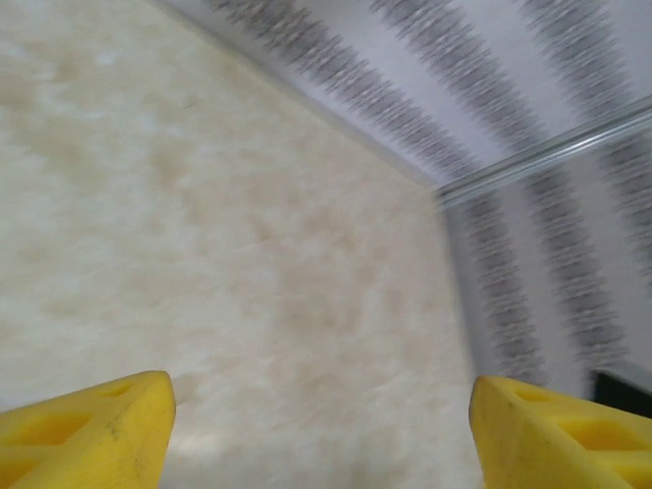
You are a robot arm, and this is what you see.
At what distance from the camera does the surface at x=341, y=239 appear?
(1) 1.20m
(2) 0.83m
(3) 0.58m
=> 3
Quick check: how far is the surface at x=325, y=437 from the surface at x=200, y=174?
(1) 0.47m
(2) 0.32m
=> 2
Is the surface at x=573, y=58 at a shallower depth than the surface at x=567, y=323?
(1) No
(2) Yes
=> 2
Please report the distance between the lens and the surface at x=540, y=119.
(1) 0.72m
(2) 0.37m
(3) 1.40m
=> 1
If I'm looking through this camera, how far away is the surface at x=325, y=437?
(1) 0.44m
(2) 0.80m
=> 1
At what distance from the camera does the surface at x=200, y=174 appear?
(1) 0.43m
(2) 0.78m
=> 1
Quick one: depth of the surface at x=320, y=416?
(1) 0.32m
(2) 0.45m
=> 2
